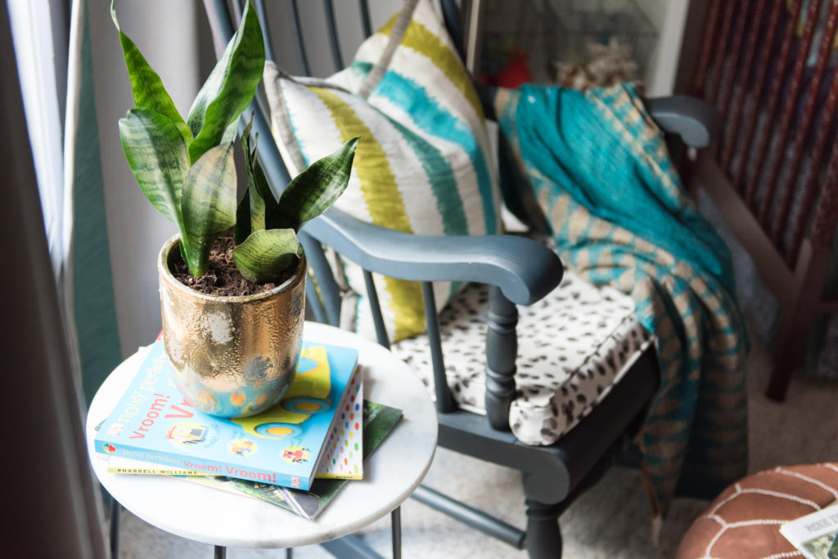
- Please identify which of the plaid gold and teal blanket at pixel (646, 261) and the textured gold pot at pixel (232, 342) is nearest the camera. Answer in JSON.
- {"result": "textured gold pot"}
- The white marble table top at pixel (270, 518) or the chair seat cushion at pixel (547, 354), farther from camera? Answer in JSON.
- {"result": "chair seat cushion"}
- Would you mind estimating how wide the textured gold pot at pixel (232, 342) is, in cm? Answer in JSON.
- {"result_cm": 17}
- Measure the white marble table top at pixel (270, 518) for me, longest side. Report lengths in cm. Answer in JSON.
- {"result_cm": 35}
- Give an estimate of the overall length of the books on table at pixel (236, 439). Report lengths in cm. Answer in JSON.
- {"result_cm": 30}
